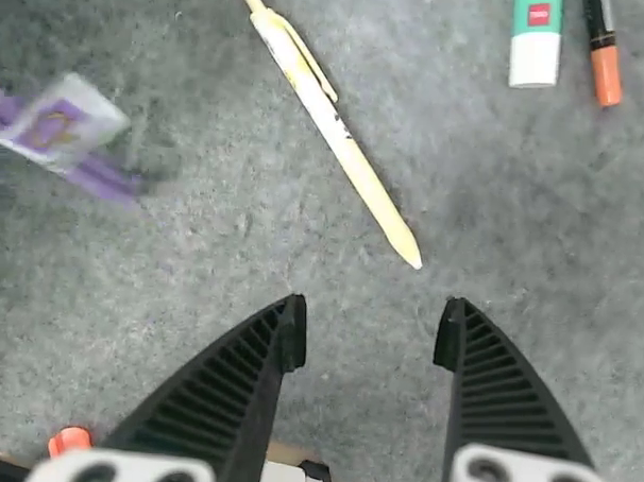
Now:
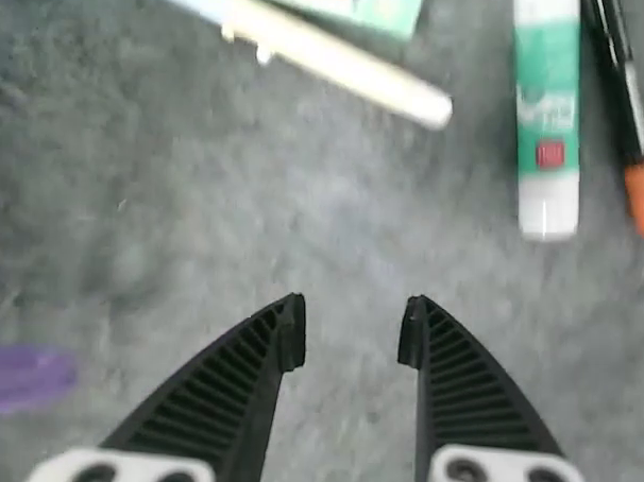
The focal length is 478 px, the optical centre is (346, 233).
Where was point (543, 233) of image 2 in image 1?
[529, 83]
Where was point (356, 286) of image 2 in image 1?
[369, 122]
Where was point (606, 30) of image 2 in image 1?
out of view
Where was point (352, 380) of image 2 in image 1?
[354, 209]
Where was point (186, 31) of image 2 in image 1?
out of view
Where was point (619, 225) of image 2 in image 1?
[584, 100]
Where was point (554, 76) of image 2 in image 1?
out of view
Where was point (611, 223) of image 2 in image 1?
[579, 97]
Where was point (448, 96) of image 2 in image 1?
out of view
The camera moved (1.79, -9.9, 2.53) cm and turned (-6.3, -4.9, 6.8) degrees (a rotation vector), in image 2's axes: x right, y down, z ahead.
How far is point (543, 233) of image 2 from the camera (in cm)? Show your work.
Same point in image 1: (529, 83)
Lens distortion: small
With the camera's turn undone = (529, 83) rotated by (6.3, 4.9, -6.8) degrees = (563, -9)
Shift in y = -9 - 233 = -242 px
Pixels from centre = -9 - 233 = -242 px
Depth = (focal length * move down - pixels from centre * move ahead) / shift = (478 * (-9.9) - (-242) * 2.53) / (-242) = (-4732.2 - (-612.26)) / (-242) = -4119.94 / (-242) = 17.0 cm
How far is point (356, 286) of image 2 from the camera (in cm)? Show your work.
Same point in image 1: (369, 122)
Lens distortion: small
With the camera's turn undone = (369, 122) rotated by (6.3, 4.9, -6.8) degrees = (395, 60)
Shift in y = 60 - 286 = -226 px
Pixels from centre = 60 - 233 = -173 px
Depth = (focal length * move down - pixels from centre * move ahead) / shift = (478 * (-9.9) - (-173) * 2.53) / (-226) = (-4732.2 - (-437.69)) / (-226) = -4294.51 / (-226) = 19.0 cm
